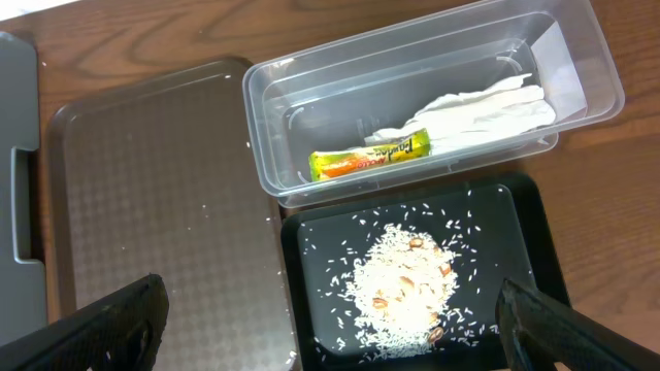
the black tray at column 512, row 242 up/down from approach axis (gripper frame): 13.7 cm down
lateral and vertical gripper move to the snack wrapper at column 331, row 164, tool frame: 0.3 cm right, 6.3 cm down
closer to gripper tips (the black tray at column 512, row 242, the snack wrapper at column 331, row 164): the snack wrapper
